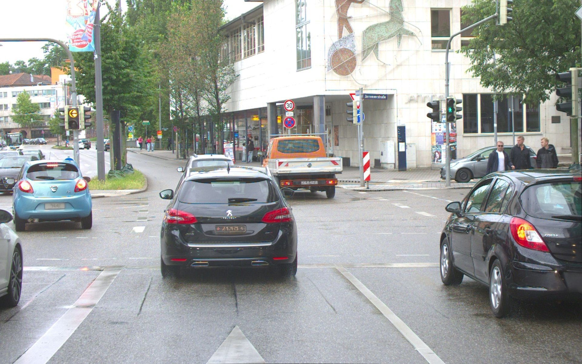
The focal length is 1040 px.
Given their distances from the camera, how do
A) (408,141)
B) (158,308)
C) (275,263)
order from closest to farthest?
1. (158,308)
2. (275,263)
3. (408,141)

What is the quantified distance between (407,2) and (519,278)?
139 ft

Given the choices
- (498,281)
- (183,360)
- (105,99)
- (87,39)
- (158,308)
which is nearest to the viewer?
(183,360)

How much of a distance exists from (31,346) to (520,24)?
31.3 m

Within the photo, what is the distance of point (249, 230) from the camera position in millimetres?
12504

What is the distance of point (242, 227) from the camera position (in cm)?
1257

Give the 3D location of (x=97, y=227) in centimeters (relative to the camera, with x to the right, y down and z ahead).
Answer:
(-408, 105, 2207)

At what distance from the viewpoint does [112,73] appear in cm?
4287

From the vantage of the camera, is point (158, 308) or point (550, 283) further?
point (158, 308)

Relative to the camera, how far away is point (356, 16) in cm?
5031

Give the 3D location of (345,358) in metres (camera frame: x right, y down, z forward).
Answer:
(0.45, 1.43, 8.30)

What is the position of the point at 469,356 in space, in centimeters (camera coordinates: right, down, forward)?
(147, 144, 847)

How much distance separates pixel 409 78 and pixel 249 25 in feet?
81.4

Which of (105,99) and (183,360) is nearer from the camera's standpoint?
(183,360)

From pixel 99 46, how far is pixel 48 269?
26.6m

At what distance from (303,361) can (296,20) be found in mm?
47929

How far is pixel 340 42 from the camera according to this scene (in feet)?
165

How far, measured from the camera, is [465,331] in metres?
9.57

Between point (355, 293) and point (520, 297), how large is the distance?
2.87 m

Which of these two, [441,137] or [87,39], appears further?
[441,137]

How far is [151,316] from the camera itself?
34.4ft

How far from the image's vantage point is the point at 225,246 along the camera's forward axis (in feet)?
41.2

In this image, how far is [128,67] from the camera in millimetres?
44141
